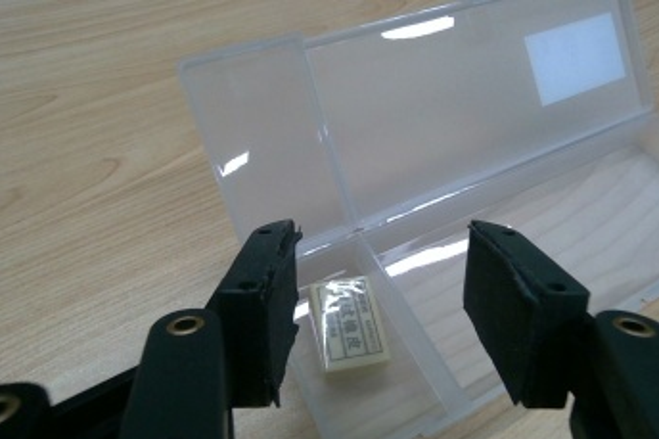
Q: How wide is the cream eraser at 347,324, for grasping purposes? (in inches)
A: Approximately 1.0 in
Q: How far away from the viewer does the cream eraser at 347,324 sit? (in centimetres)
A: Approximately 15.6 cm
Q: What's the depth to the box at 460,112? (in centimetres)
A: Approximately 17.2 cm
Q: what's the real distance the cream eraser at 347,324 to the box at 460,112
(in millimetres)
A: Approximately 98 mm
